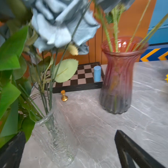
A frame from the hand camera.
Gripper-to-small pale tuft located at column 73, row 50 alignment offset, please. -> The planar move that aligns the end effector with the small pale tuft located at column 73, row 50 is 0.003 m right and 0.066 m up.
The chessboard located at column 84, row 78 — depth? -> From the viewpoint of this photo, the chessboard located at column 84, row 78 is 0.437 m away.
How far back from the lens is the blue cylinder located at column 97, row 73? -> The range from the camera to the blue cylinder located at column 97, row 73 is 0.384 m.
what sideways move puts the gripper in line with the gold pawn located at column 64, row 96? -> The sideways correction needed to align the end effector with the gold pawn located at column 64, row 96 is 0.028 m left.
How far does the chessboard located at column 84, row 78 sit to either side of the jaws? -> Compared with the fingertips, the chessboard located at column 84, row 78 sits off to the side by 0.064 m right.
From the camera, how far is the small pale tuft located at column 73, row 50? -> In this image, the depth of the small pale tuft located at column 73, row 50 is roughly 0.136 m.
